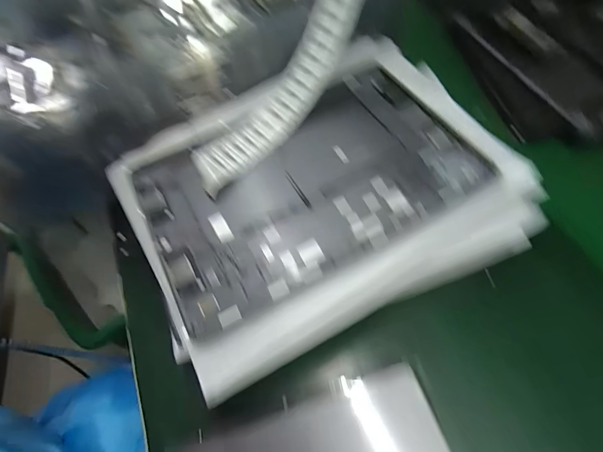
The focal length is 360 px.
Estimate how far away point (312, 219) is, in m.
0.280
